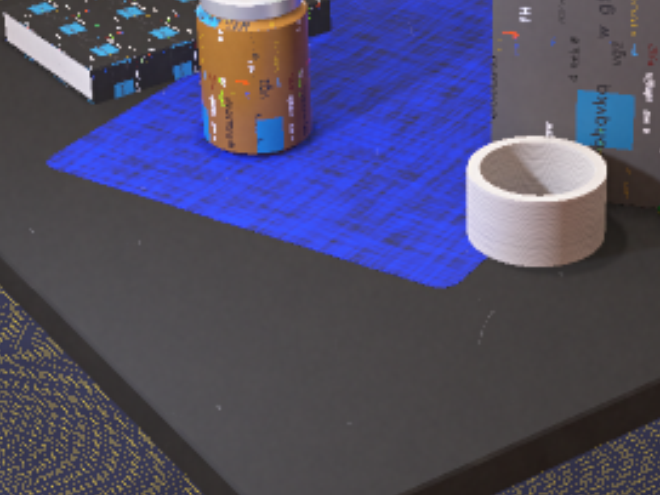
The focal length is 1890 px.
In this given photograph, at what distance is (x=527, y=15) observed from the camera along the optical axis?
1.232 m

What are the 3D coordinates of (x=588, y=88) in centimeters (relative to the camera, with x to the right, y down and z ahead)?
(17.2, -10.5, 124.5)

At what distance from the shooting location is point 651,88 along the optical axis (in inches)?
48.48

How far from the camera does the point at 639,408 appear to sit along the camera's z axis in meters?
1.102

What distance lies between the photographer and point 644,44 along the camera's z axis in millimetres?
1218

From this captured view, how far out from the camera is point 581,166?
125.3 centimetres

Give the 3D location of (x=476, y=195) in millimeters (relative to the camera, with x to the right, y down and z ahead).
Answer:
(95, -34, 1218)

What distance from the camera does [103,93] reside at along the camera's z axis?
1.441 metres

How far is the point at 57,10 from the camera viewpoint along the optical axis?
1528 millimetres

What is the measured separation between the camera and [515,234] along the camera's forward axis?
120.7 cm

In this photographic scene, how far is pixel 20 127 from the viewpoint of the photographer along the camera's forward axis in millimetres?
1412
